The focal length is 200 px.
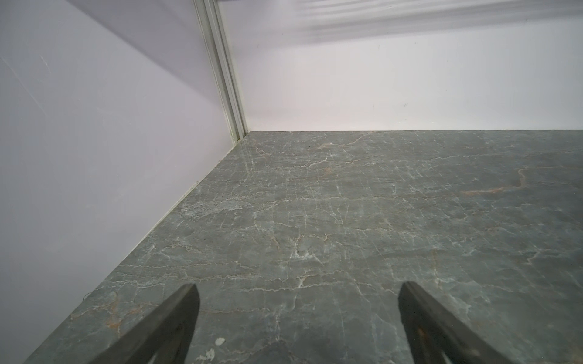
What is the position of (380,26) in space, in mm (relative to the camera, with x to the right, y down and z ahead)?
(159, -268, 383)

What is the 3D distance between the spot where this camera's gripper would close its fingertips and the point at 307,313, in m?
0.10

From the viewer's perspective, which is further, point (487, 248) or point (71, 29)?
point (71, 29)

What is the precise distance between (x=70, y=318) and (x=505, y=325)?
382 millimetres

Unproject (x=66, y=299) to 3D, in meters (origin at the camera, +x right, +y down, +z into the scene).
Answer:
(-0.265, 0.130, 0.238)

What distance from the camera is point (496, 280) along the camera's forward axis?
181 millimetres

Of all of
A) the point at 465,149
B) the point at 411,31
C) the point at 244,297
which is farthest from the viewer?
the point at 411,31

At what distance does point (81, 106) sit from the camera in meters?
0.25

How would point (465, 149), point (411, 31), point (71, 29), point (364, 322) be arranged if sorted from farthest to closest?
point (411, 31) > point (465, 149) > point (71, 29) > point (364, 322)

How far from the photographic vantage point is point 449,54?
14.90 inches

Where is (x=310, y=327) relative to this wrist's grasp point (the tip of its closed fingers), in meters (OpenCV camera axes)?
(0.013, 0.064, 0.075)

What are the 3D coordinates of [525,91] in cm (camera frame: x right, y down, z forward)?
(42.2, -15.0, 37.6)

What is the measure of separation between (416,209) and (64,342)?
1.241 feet

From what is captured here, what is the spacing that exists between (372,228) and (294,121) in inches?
13.59

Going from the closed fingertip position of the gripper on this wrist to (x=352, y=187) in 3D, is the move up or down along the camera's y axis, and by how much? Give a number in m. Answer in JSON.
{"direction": "up", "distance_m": 0.040}

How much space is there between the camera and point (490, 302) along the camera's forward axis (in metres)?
0.17

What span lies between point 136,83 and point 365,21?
1.321ft

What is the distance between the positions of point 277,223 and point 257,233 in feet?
0.09

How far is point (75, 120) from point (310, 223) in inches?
11.88

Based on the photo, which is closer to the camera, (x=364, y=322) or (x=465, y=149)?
(x=364, y=322)

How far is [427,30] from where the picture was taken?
0.37 m

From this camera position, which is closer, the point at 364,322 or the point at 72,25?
the point at 364,322

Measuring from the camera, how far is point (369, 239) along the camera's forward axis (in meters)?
0.23

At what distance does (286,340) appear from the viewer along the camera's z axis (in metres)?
0.16

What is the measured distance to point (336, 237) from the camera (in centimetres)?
23.7

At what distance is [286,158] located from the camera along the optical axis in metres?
0.40

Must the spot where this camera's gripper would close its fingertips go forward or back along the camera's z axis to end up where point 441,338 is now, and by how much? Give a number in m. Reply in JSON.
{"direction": "back", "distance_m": 0.031}
